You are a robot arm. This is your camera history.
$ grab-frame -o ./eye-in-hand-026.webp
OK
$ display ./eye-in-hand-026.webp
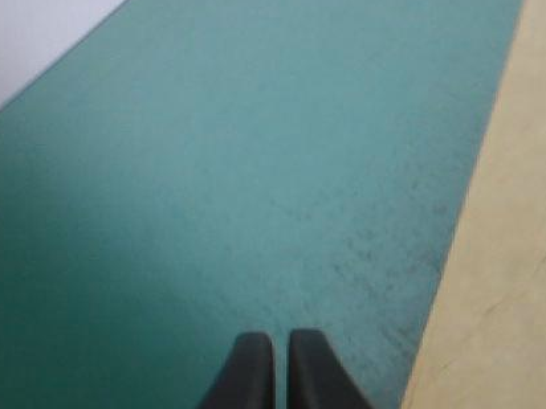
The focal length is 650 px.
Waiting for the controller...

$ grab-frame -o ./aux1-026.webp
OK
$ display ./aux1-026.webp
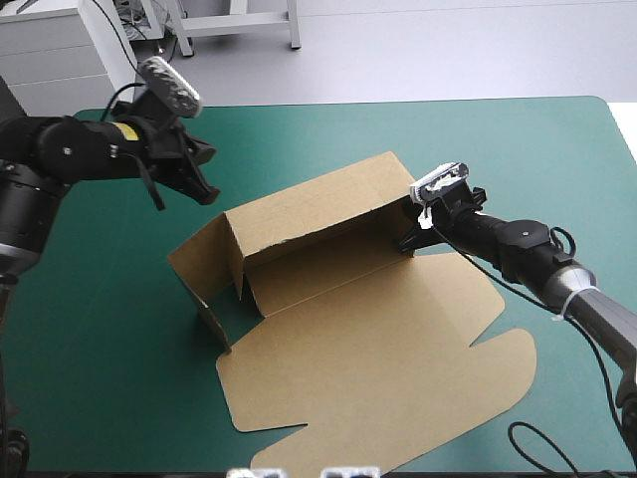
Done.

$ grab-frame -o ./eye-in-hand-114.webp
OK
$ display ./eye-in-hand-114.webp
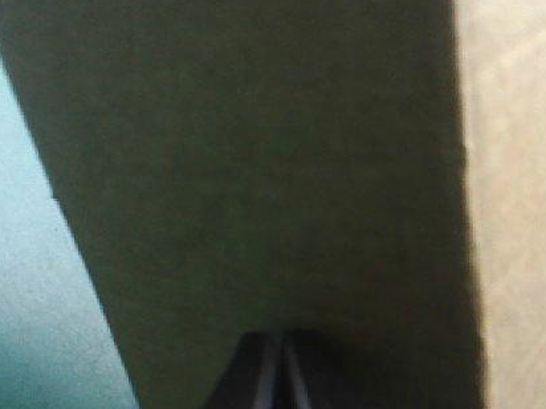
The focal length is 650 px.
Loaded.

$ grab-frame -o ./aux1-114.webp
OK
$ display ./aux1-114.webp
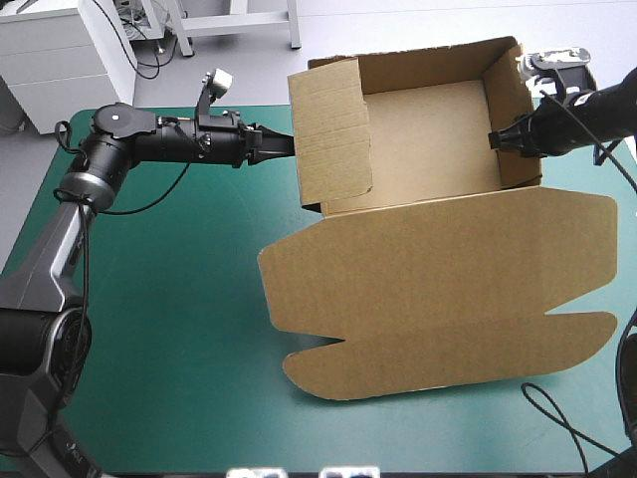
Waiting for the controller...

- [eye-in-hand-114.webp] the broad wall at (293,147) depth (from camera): 10.4 centimeters
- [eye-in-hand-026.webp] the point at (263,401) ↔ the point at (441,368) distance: 2.7 centimeters
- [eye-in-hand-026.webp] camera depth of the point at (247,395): 9.2 centimeters
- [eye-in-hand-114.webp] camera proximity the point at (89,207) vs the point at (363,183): the point at (363,183)
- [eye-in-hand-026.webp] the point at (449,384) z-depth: 9.7 centimeters
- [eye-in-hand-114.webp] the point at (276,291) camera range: 11.9 centimeters
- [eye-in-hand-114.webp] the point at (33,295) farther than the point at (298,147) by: 30.3 centimeters
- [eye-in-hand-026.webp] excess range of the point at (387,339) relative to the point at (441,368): 15.0 centimeters
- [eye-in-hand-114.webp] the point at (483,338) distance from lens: 9.7 centimeters
